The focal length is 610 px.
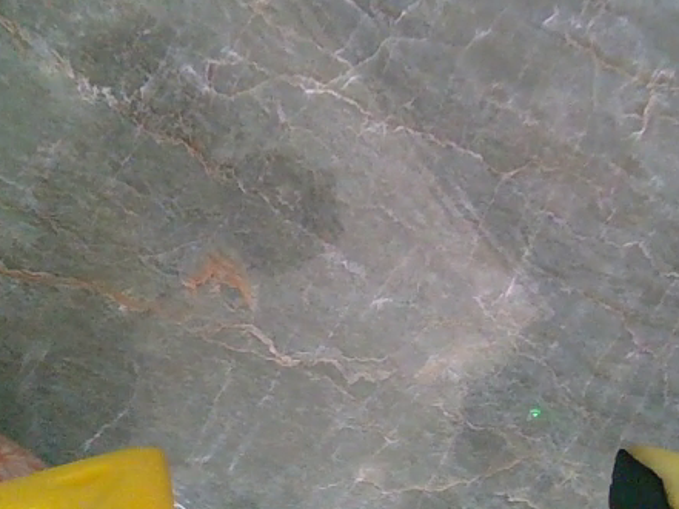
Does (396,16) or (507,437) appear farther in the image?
(507,437)

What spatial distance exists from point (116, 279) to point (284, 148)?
2.10 inches

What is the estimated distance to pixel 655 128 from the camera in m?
0.185

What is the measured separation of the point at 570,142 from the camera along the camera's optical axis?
0.178 meters

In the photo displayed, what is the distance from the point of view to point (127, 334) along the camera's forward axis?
15.9 cm

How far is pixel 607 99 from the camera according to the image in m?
0.178

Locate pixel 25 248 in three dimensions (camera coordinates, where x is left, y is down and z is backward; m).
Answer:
(0.074, -0.001, -0.147)

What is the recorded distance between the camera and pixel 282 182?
0.521 feet

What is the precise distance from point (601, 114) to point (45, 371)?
171 mm

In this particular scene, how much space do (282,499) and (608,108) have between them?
0.510 feet

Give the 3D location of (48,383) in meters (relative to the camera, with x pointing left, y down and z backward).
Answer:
(0.073, 0.033, -0.157)

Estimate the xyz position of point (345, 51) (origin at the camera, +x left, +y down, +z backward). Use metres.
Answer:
(-0.002, -0.052, -0.154)

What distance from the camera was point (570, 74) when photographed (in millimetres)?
172

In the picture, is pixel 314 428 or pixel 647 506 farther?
pixel 314 428

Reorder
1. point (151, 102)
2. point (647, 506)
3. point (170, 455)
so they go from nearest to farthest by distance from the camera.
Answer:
point (647, 506)
point (151, 102)
point (170, 455)

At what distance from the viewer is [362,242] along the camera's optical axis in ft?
0.555

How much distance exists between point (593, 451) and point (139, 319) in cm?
16.6

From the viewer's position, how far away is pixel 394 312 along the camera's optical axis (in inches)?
7.02

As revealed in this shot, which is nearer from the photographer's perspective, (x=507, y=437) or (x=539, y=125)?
(x=539, y=125)

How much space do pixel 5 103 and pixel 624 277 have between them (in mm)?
185

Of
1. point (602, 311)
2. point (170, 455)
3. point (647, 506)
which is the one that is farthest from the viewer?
point (602, 311)

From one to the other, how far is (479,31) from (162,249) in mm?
102

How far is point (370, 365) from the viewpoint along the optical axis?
18.1 cm
